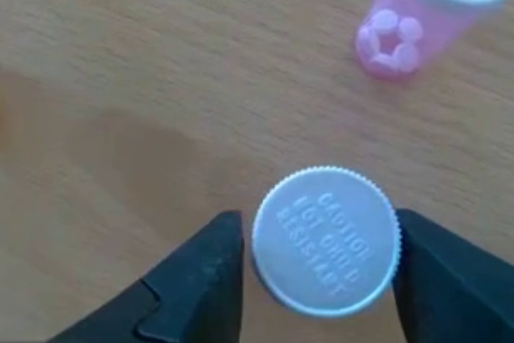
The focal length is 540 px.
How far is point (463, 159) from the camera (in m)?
0.163
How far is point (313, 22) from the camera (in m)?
0.168
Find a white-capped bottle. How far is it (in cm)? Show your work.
Position in the image: (325, 240)
Edge pixels: (325, 167), (325, 317)
Apparent size = 317 − 167 = 150 px
True size ≈ 2.5 cm
Depth = focal length × true size / apparent size = 540 × 2.5 / 150 = 9.0 cm
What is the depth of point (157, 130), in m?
0.160
